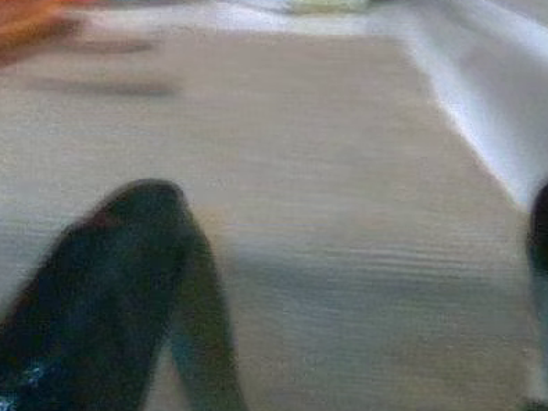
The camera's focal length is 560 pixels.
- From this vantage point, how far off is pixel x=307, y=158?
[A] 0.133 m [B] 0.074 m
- A
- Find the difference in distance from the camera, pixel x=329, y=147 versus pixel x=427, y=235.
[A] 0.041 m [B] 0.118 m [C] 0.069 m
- A
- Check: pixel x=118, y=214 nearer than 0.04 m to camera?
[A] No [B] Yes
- A
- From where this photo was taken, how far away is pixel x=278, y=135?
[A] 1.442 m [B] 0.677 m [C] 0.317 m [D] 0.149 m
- D
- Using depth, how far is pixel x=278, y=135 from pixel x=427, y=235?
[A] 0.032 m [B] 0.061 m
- B
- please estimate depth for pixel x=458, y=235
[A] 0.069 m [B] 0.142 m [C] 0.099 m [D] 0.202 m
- C
